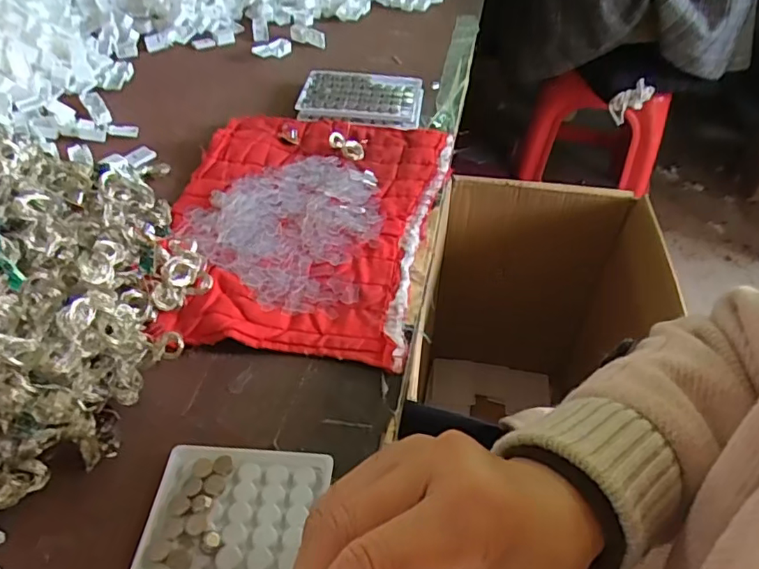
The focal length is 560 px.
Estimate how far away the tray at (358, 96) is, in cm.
61.6
